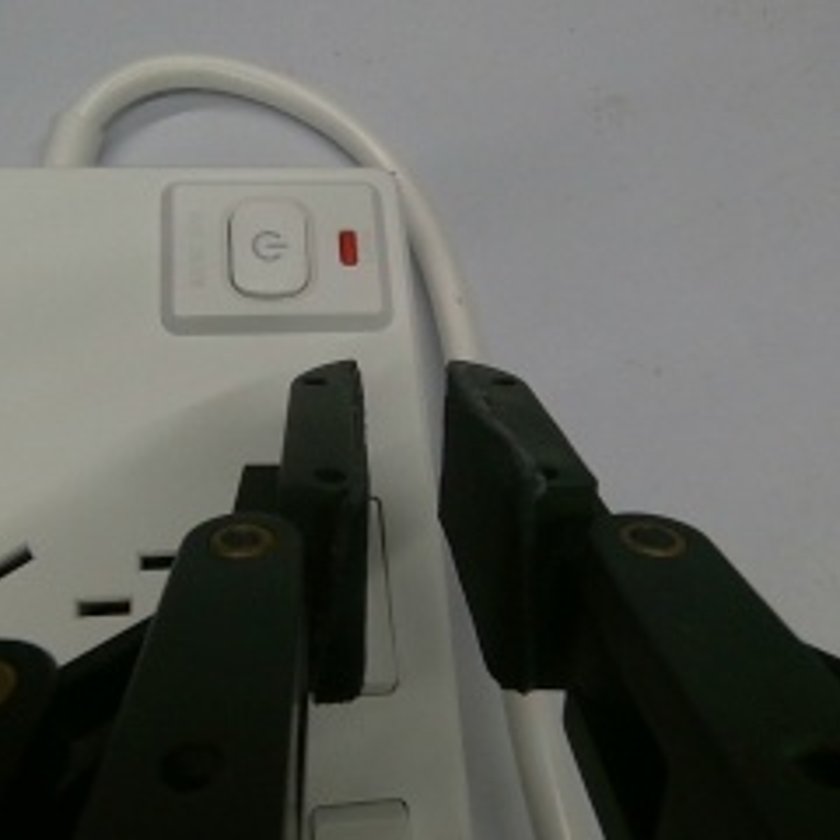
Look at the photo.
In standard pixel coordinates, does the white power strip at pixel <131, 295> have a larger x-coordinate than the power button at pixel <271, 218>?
no
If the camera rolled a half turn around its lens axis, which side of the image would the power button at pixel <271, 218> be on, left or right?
right
